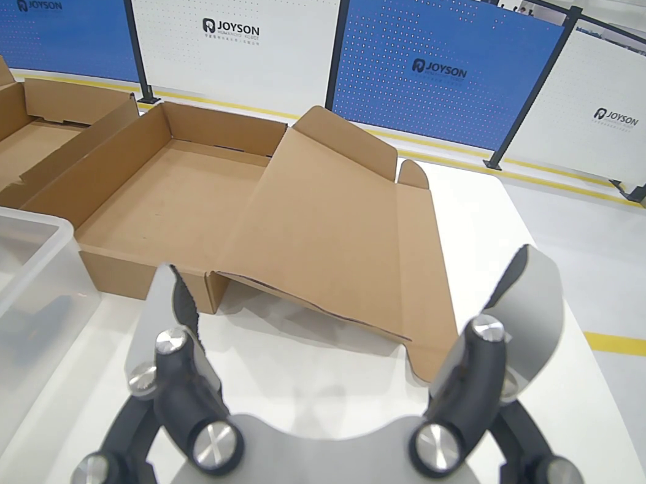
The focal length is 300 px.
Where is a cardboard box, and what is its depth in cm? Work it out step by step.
Pixel: (316, 226)
Endpoints: (78, 161), (443, 263)
Apparent span = √((443 - 78)² + (263 - 161)²) = 379 px
Real span ≈ 48.2 cm
Depth = focal length · real span / apparent span = 300 · 48.2 / 379 = 38.2 cm
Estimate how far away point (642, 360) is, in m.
1.338
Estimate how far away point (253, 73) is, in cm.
223.9
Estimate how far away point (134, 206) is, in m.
0.386
